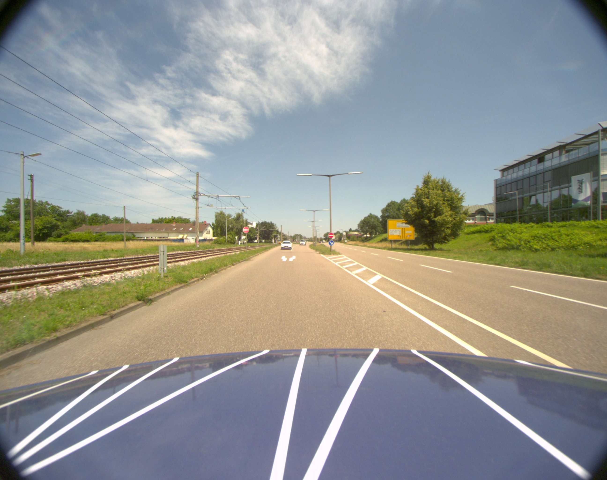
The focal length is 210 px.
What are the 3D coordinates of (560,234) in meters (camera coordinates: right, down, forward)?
(24.21, -0.77, 20.19)

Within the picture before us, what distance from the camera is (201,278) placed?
29.6 feet

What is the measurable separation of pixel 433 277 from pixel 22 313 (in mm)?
12202

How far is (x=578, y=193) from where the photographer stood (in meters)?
26.9

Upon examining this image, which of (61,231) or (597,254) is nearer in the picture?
(597,254)

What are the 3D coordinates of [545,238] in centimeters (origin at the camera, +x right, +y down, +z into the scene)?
(2377, -41, 2108)

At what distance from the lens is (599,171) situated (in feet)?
90.1

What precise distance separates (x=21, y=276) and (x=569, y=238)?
35.8m

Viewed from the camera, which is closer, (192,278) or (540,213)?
(192,278)

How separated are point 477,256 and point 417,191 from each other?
509 inches

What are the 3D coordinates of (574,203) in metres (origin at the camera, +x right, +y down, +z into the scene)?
(34.32, -4.91, 27.16)

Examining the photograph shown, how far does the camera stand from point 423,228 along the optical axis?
2736 cm

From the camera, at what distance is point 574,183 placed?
27.3 m

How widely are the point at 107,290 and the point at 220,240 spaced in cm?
5532

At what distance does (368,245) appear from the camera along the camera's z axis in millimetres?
45334

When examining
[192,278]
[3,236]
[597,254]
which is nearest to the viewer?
[192,278]

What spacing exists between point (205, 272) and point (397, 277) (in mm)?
8698

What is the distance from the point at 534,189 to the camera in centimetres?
3639

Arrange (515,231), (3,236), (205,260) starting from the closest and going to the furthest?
(205,260)
(515,231)
(3,236)

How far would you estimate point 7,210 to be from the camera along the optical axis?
6446 cm

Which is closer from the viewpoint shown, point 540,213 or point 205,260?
point 205,260

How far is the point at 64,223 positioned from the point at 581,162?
126404 mm

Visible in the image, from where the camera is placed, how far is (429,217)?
86.6 feet
